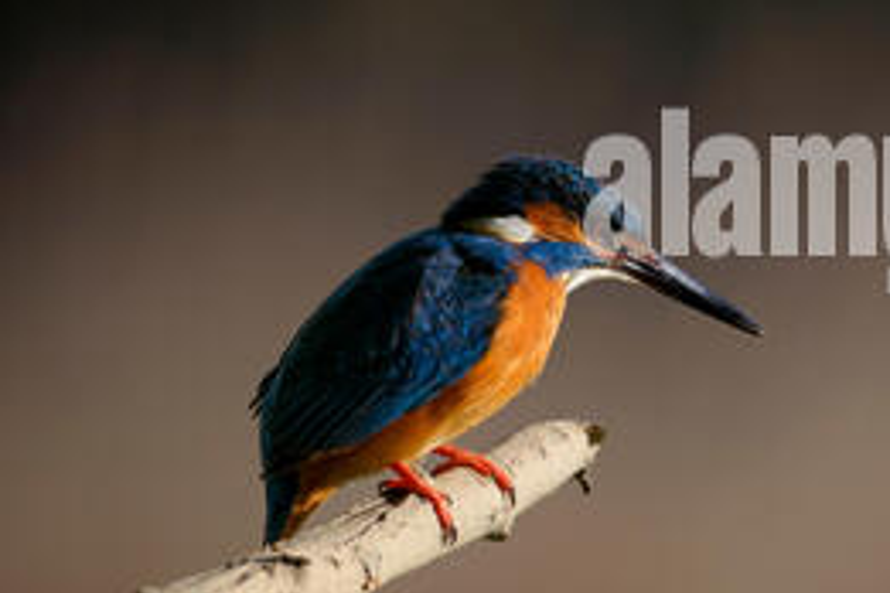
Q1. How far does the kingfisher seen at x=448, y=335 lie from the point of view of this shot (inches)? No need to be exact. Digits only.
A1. 22

